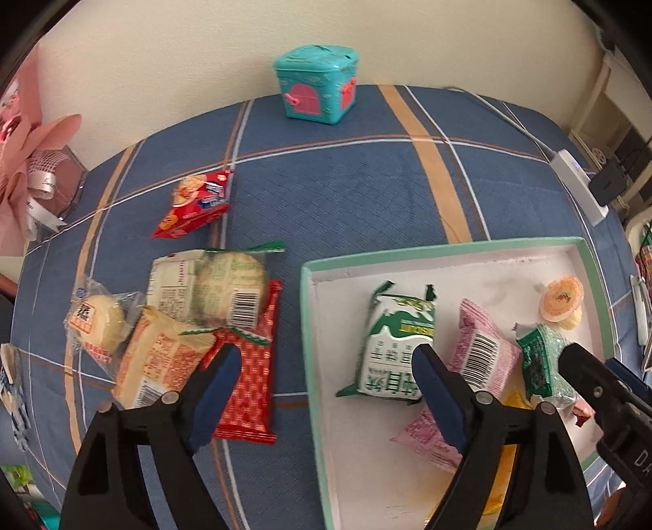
Operator: How far is the teal toy box near (316, 85) located from the green-and-white biscuit pack near (402, 342)? I need it in cm. Leave out the unit.
Robot: 25.2
Operator: Quick one: depth of the green-and-white biscuit pack near (402, 342)? I need it in cm. Leave out the unit.
Robot: 13.8
Operator: Relative to the camera, is the red pack near (248, 387) nearer than the teal toy box near (316, 85)? Answer yes or no.
Robot: yes
